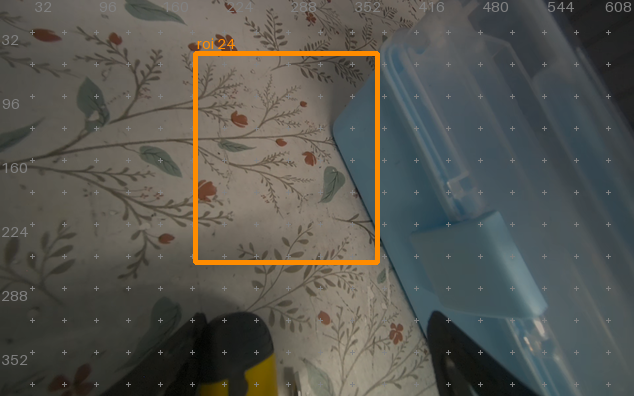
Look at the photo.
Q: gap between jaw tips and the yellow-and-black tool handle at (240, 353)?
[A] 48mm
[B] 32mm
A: [B]
